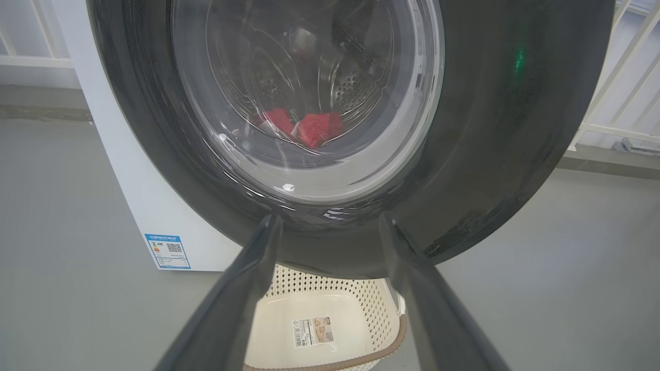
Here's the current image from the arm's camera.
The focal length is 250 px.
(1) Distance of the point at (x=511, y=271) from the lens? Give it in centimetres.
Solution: 67.0 cm
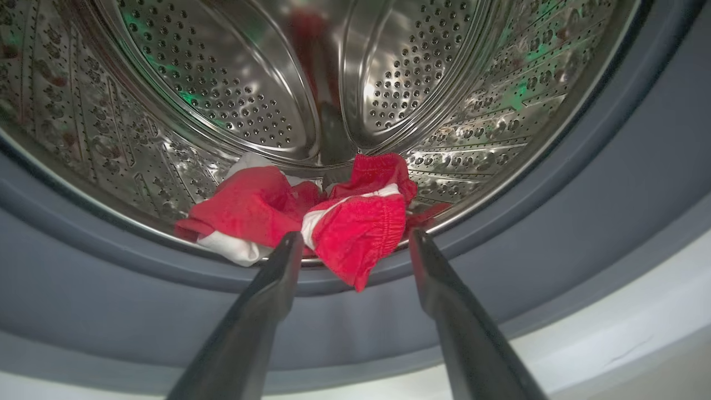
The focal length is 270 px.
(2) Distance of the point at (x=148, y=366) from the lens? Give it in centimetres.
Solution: 13.2 cm
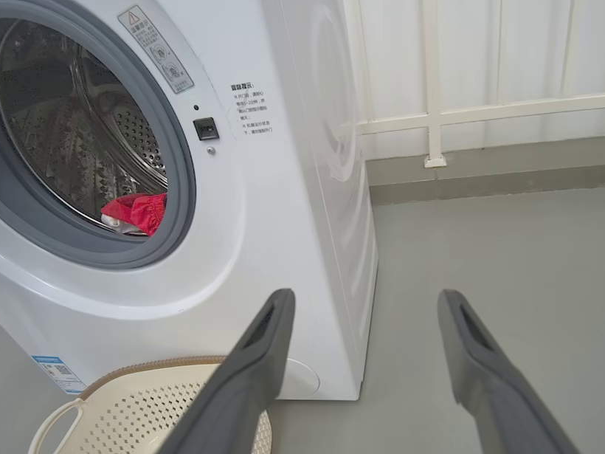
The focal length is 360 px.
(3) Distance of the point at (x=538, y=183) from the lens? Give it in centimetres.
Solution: 99.0 cm
